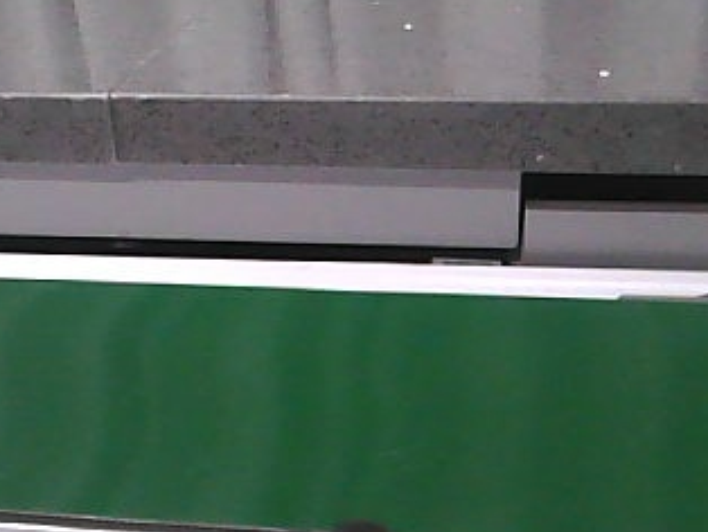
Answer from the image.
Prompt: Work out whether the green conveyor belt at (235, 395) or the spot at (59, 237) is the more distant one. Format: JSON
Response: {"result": "spot at (59, 237)"}

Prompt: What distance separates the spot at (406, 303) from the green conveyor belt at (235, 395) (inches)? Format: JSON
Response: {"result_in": 3.5}

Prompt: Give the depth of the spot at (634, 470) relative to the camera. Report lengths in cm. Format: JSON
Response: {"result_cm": 32.3}

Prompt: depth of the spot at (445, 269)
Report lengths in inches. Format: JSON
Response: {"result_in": 24.2}

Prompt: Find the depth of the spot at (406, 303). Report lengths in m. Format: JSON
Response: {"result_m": 0.422}

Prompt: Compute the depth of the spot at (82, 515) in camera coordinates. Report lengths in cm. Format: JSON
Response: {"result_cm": 30.7}

